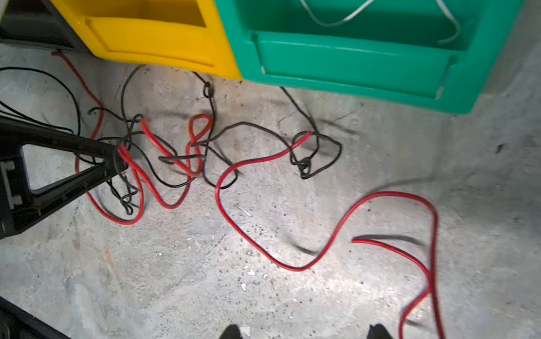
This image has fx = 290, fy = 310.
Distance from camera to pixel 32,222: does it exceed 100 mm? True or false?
True.
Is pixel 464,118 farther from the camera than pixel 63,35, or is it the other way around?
Pixel 63,35.
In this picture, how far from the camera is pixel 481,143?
144 mm.
